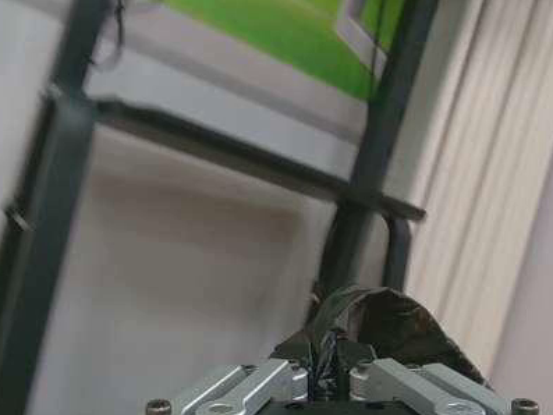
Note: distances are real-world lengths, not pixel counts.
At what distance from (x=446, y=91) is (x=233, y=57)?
39.7 centimetres

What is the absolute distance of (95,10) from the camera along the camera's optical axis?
0.692m

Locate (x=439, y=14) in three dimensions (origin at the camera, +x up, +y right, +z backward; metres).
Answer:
(0.381, 0.323, -1.083)

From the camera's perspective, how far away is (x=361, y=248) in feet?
3.323

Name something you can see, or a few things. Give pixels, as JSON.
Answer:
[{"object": "black bag liner", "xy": [375, 311]}]

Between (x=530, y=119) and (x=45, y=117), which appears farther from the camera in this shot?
(x=530, y=119)

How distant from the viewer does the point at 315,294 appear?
35.89 inches

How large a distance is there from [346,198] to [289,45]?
36.2cm

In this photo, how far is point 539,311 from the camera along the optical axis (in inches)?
45.48

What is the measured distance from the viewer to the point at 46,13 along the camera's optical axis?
794 millimetres

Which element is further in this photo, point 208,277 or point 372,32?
point 372,32

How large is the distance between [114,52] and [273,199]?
372 mm

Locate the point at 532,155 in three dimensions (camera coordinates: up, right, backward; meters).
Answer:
(0.111, 0.543, -1.145)

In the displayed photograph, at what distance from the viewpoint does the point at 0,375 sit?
0.538 m

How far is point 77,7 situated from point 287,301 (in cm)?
63.8

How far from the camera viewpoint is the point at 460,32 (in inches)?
39.89

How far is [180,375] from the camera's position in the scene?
980 mm

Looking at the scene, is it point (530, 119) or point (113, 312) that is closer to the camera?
point (113, 312)
